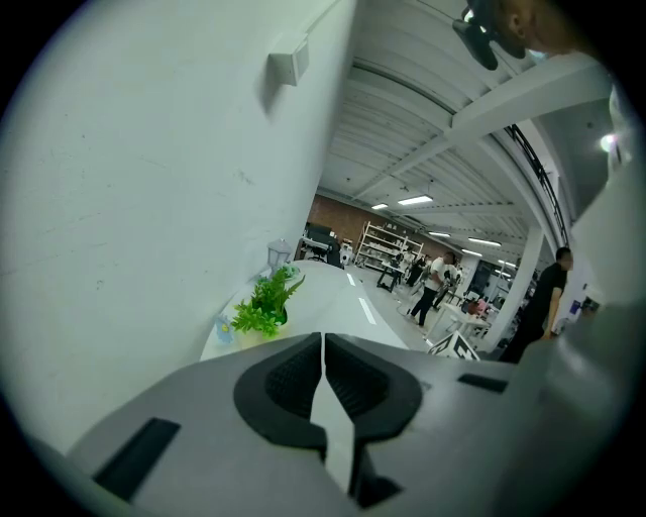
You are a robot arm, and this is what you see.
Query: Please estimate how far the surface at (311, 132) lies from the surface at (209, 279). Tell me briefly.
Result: approx 782 mm
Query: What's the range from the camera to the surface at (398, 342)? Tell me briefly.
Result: I'd say 426 mm.
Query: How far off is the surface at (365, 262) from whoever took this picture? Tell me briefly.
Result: The depth is 5106 mm.
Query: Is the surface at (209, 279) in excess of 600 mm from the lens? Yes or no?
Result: no
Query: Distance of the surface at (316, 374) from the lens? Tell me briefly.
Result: The depth is 91 mm.
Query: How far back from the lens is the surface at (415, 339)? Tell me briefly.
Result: 2188 mm from the camera.
